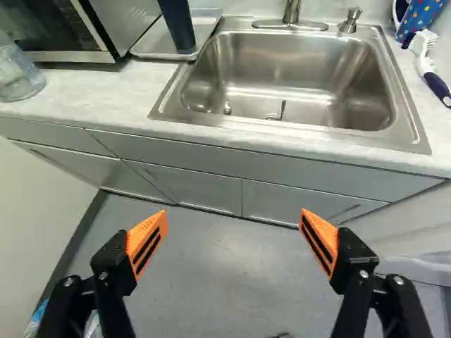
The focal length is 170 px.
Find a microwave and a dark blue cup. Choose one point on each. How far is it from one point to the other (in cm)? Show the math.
Microwave: pixel (55, 31), depth ≈ 43.7 cm
Dark blue cup: pixel (174, 10), depth ≈ 46.2 cm
Difference across the image ≈ 33.2 cm
Depth difference = 46.2 − 43.7 = 2.5 cm
Straight-line distance = √(difference across the image² + depth difference²) = √(33.2² + 2.5²) = 33.3 cm
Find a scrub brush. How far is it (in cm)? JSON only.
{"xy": [417, 47], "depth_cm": 47.2}
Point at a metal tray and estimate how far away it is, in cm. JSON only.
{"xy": [156, 45], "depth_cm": 55.5}
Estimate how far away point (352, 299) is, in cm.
8.9
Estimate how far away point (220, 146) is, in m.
0.407
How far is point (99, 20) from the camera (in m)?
0.420
